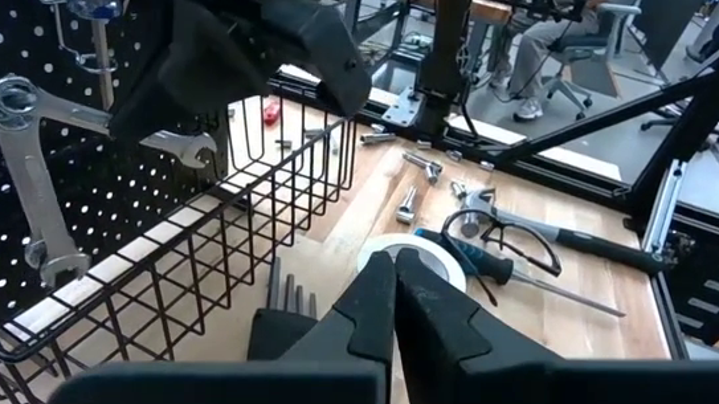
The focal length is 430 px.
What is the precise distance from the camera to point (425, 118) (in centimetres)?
74.9

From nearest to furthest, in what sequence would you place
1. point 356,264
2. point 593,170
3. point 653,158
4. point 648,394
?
point 648,394 < point 356,264 < point 653,158 < point 593,170

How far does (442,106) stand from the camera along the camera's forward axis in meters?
0.73

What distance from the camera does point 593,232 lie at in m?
0.65

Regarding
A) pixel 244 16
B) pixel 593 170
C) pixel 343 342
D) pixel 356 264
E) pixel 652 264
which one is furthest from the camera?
pixel 593 170

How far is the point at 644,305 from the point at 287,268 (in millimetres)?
438

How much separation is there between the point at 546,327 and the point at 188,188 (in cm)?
42.9

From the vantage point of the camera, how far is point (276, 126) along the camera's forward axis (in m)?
0.72

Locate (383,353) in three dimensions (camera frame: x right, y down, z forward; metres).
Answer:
(0.003, 0.021, 0.060)

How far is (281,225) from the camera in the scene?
20.70 inches

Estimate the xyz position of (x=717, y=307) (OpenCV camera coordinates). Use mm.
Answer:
(605, 179, 723)

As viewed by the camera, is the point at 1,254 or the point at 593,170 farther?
the point at 593,170

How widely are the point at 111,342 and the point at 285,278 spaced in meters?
0.17

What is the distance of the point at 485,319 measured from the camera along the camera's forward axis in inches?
2.76

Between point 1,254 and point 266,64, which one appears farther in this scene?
point 1,254

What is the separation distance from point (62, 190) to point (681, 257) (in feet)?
2.84

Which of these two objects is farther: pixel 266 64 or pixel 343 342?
pixel 266 64

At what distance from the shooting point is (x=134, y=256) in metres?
0.44

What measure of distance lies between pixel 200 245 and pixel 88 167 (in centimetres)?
14.8

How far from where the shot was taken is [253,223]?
0.52 meters

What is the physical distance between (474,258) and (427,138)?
322 mm

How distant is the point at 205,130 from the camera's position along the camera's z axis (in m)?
0.48

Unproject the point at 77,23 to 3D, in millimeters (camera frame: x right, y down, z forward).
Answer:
(-199, -126, 297)
